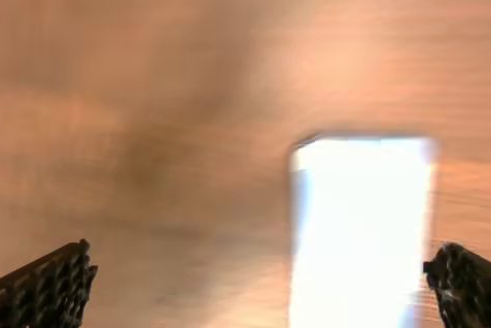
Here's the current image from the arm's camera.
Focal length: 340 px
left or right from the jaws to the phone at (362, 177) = right
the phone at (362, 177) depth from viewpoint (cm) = 20.4
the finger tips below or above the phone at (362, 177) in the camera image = below
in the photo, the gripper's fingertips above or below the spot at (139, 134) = below
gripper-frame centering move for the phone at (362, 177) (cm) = right by 6.9 and down by 3.6
